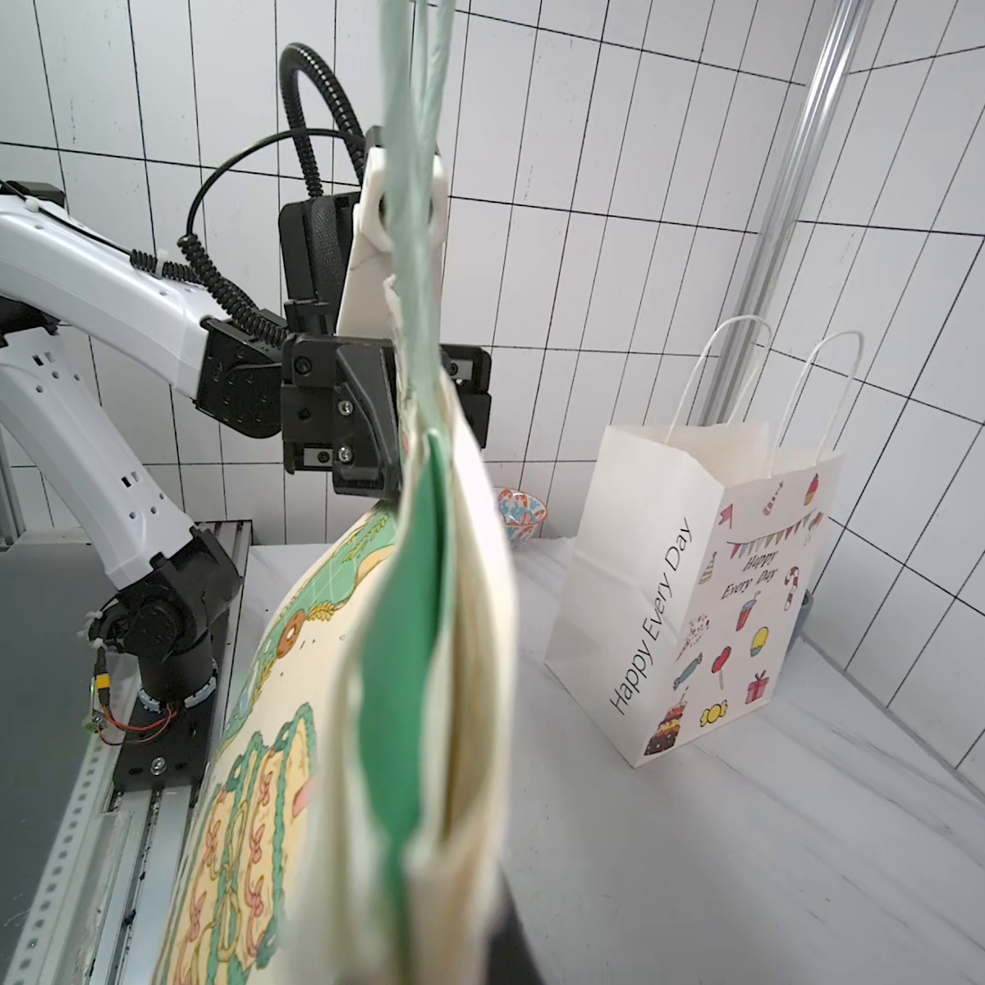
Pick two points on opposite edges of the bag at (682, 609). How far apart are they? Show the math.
Actual span ≈ 31.1 cm
Edges: (643, 762), (731, 423)
Apparent span = √((731 - 643)² + (762 - 423)²) = 350 px
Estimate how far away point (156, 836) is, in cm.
41.6
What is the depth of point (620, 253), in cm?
74.0
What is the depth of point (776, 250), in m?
0.763
